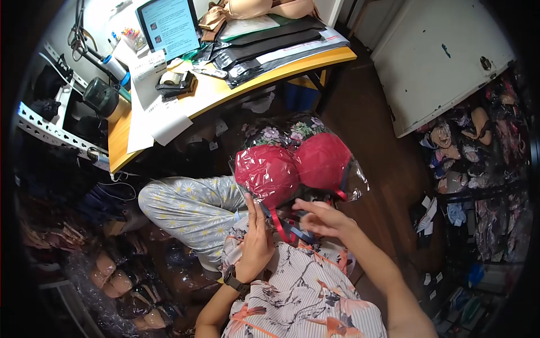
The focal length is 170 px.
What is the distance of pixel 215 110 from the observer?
3.173 ft

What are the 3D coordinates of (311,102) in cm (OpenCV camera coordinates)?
(18.8, -36.8, 86.6)

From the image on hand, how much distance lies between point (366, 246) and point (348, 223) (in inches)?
2.65

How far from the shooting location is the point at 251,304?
0.222m

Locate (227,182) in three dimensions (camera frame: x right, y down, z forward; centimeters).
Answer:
(-13.8, 3.4, 47.6)

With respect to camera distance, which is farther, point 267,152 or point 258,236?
point 267,152

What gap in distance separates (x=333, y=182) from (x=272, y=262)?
0.751 ft

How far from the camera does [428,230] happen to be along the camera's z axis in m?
0.905

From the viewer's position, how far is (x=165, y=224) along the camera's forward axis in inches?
15.26

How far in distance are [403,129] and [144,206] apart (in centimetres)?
148.5

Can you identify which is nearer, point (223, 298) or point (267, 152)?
point (223, 298)

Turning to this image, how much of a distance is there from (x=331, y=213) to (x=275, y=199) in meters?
0.123

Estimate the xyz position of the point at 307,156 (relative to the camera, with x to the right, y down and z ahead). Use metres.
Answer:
(0.072, -0.035, 0.405)

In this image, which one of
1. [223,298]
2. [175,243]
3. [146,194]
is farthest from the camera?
[175,243]

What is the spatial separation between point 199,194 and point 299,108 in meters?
0.704

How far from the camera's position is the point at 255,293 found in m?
0.252

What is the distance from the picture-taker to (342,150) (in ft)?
1.397

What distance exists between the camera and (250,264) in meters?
0.298

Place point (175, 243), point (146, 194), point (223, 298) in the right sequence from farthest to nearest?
point (175, 243)
point (146, 194)
point (223, 298)

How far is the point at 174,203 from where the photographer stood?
1.305 feet

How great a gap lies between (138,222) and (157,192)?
668mm

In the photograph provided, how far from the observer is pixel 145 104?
0.334 m

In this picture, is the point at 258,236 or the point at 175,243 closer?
the point at 258,236
